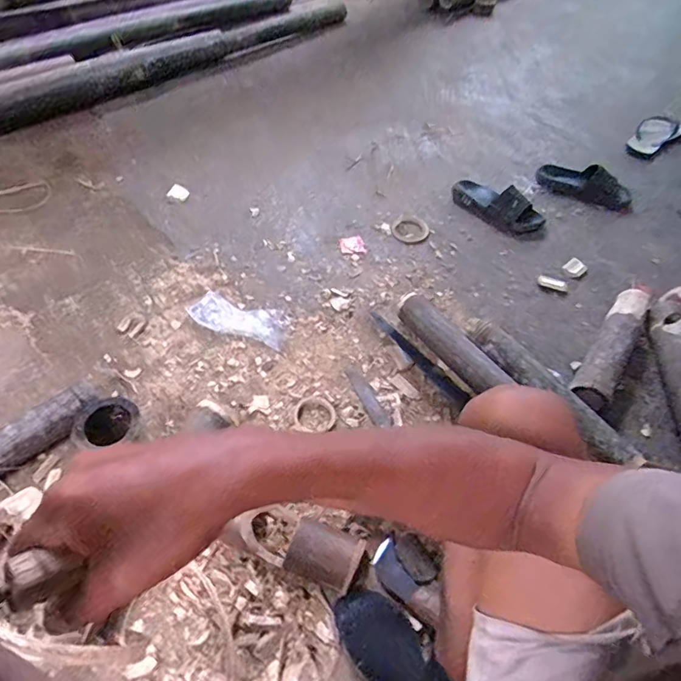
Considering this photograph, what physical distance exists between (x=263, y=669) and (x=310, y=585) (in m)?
0.118

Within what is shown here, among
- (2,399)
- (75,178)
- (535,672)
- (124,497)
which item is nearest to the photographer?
(124,497)

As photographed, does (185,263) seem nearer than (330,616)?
No

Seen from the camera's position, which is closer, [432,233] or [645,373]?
[645,373]

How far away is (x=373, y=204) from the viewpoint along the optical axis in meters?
1.240

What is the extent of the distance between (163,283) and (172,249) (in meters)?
0.100

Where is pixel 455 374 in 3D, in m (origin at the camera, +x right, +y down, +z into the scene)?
(0.220, 0.065, 0.932)

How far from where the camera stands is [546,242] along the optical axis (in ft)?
4.130

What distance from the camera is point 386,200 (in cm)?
125.1

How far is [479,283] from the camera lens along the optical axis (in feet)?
3.561

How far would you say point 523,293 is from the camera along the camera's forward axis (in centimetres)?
110.0

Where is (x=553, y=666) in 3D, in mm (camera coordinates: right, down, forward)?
(185, 283, 421)

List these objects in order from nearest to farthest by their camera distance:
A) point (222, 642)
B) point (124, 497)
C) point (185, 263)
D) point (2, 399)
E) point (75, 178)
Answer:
point (124, 497), point (222, 642), point (2, 399), point (185, 263), point (75, 178)

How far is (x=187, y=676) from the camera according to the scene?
2.104ft

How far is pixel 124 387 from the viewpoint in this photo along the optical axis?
2.965ft

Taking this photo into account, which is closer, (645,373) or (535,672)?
(535,672)

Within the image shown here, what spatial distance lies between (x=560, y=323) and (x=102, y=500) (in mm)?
1034

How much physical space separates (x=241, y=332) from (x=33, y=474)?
1.405 ft

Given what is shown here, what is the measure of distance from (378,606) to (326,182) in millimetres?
1017

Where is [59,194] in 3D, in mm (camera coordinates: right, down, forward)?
(-716, -372, 1236)

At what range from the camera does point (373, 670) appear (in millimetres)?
656

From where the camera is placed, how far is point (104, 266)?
3.511 feet

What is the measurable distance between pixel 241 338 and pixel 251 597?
48.0 centimetres
